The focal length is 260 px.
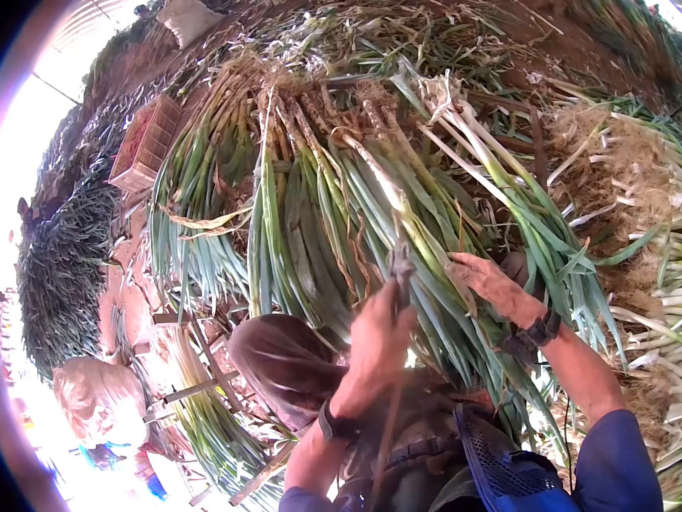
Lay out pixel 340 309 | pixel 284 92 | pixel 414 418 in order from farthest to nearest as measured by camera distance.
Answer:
pixel 284 92
pixel 340 309
pixel 414 418

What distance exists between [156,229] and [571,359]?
3.796 ft

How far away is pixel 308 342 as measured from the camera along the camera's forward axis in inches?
21.79

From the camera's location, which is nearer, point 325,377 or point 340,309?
point 325,377

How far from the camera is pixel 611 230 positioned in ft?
1.805

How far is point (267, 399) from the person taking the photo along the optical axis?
0.420 metres

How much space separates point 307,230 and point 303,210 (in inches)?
1.95

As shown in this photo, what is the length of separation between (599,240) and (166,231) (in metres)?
1.563

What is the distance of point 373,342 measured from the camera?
30.8 cm

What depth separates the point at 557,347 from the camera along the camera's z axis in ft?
0.848

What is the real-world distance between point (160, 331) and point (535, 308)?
3.830 feet

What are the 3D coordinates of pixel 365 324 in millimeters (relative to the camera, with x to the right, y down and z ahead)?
(29, 87, 326)

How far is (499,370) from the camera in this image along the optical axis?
382 millimetres

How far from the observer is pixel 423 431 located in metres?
0.379

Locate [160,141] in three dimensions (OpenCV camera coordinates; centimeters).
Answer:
(-120.0, -71.8, 127.4)

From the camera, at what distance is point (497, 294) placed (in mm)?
317

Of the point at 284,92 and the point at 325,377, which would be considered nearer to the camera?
the point at 325,377

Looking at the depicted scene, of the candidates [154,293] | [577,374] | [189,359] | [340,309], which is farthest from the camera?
[154,293]

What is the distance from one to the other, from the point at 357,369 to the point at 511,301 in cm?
23.5

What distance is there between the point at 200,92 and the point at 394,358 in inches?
78.07

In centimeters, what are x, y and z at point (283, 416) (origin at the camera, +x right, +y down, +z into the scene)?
(-12.0, 29.5, 41.7)

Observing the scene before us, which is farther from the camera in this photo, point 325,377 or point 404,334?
point 325,377

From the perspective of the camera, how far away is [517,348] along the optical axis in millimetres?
318
